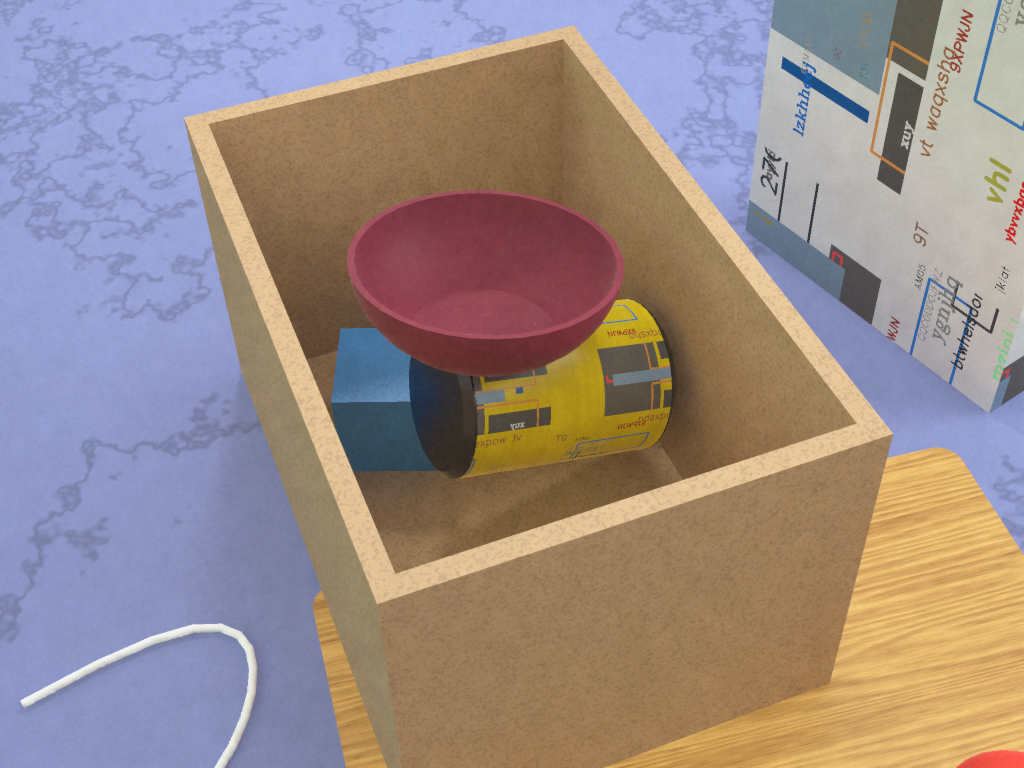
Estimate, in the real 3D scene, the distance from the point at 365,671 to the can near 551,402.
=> approx. 15 cm
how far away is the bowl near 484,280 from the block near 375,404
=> approx. 9 cm
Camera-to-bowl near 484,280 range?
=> approx. 67 cm
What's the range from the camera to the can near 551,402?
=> approx. 65 cm
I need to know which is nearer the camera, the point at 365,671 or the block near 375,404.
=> the point at 365,671
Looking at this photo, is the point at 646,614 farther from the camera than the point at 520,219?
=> no
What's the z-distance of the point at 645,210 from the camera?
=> approx. 68 cm
